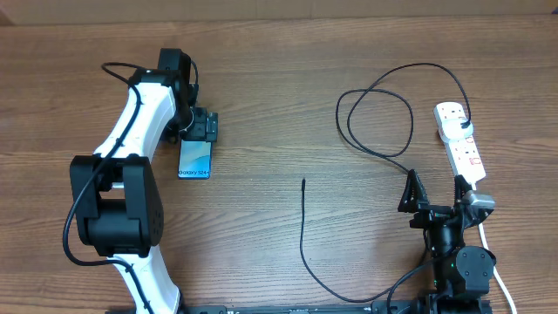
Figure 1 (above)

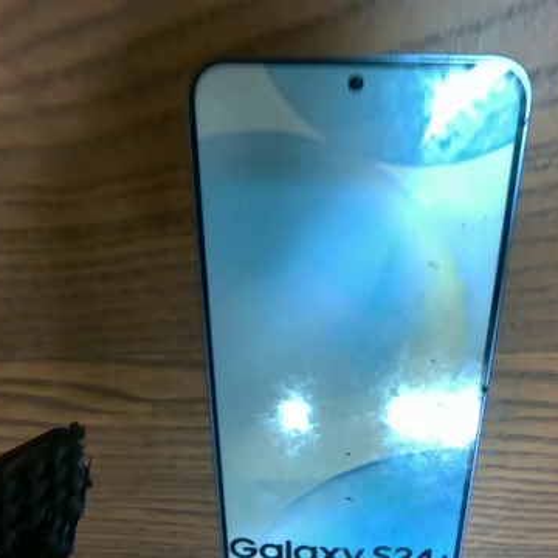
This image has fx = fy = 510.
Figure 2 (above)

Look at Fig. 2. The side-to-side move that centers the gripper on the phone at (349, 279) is 0.6 centimeters to the right.
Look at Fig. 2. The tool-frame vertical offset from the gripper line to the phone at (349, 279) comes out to 1.8 centimeters up.
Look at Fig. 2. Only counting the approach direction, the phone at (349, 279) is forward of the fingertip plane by 4.0 centimeters.
